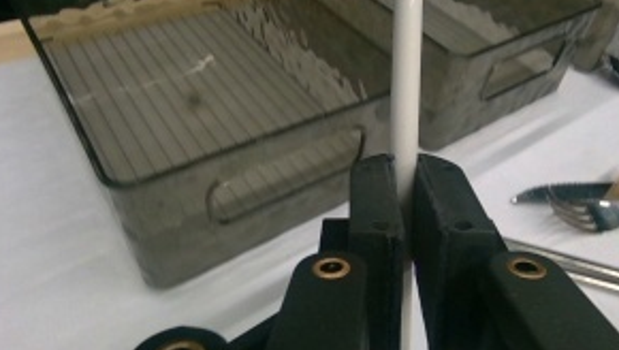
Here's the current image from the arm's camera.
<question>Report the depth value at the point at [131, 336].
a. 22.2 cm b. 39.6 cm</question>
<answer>a.</answer>
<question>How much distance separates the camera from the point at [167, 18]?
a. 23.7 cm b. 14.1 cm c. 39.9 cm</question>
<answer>c.</answer>
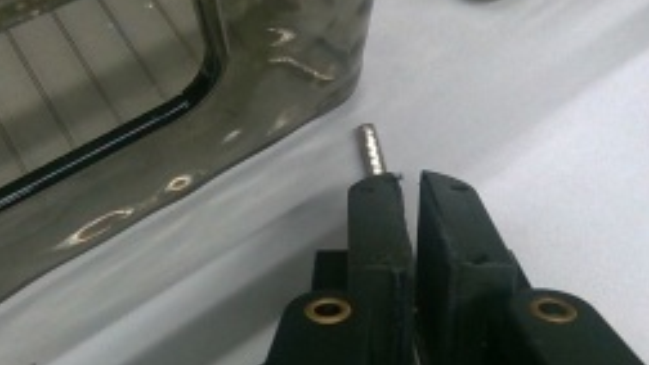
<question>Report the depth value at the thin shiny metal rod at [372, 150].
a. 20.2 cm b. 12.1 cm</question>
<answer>b.</answer>
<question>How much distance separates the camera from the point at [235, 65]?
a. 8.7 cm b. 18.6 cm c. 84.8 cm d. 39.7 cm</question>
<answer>a.</answer>
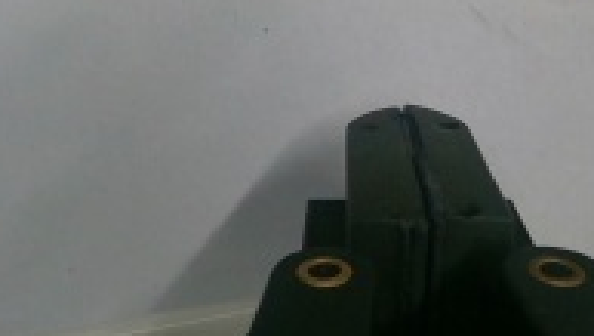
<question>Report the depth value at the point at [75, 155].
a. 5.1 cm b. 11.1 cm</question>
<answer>b.</answer>
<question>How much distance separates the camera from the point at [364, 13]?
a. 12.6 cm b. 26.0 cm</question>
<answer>a.</answer>
